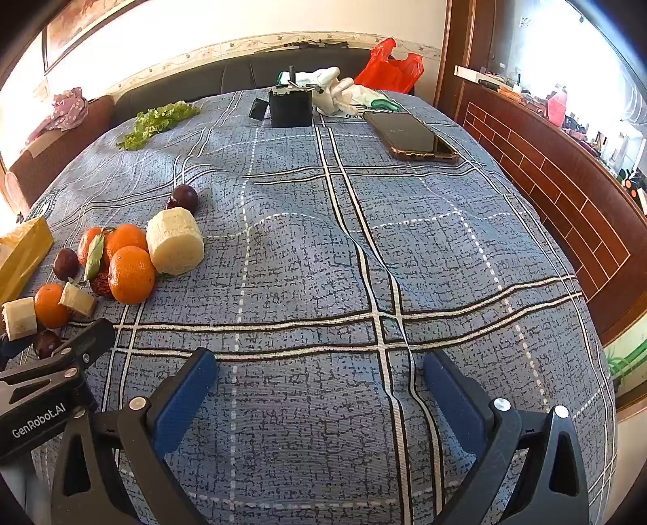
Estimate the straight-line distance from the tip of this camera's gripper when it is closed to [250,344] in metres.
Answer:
0.04

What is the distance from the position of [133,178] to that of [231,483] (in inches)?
12.54

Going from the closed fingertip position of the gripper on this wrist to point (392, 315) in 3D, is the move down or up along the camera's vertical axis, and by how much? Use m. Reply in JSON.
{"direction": "up", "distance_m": 0.019}

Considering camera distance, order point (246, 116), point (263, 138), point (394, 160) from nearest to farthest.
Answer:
point (394, 160), point (263, 138), point (246, 116)

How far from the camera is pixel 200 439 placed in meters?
0.09

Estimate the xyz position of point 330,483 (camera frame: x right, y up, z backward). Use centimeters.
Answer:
(0.4, -8.0, -7.3)

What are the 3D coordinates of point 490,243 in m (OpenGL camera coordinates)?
(0.109, 0.023, -0.131)

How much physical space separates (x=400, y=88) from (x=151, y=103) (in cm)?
136.7

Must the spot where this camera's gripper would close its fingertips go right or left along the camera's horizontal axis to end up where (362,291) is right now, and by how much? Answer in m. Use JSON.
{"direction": "right", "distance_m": 0.019}

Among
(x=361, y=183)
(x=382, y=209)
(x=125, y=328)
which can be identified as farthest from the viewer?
(x=361, y=183)

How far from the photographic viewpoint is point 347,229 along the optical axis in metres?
0.16

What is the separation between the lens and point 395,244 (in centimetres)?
14.5

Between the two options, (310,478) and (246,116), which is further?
(246,116)

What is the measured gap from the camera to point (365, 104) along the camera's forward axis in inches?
12.80

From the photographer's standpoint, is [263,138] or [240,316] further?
[263,138]

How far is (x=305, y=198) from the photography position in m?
0.18

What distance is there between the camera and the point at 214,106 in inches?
15.04

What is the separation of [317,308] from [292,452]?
0.224 ft

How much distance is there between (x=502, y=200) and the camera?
0.16 m

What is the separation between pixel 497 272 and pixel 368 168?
14.5 cm

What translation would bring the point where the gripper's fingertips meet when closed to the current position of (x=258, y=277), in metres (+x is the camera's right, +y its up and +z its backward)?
(-0.036, 0.037, -0.009)

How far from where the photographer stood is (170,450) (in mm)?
53

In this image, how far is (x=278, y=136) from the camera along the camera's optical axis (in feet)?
0.79

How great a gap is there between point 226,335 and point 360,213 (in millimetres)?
117

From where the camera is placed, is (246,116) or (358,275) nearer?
(358,275)

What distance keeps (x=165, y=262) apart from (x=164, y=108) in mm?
446

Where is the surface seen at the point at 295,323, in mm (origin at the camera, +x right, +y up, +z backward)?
(-12, -22, -119)
